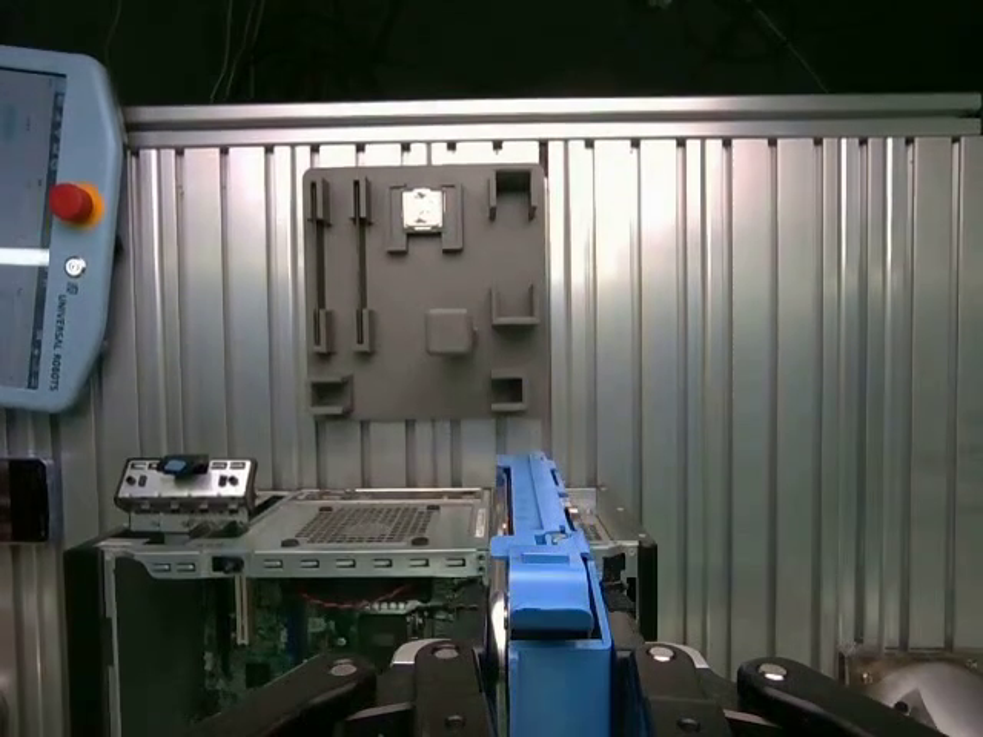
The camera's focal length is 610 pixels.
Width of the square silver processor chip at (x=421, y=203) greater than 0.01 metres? Yes
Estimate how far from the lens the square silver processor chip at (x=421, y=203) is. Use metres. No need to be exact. I'd say 0.51 metres.
